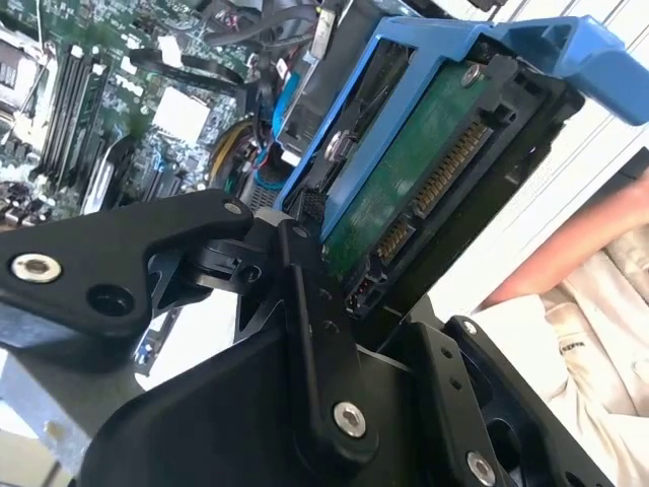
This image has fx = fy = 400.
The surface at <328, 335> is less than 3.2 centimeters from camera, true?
Nope.
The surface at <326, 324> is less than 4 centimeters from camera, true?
Nope.
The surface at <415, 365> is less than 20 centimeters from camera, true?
Yep.
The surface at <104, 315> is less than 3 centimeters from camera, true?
Nope.
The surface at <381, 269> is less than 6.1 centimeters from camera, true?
Nope.
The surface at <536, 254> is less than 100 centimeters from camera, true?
Yep.
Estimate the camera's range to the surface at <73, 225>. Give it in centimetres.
Roughly 7.5 centimeters.
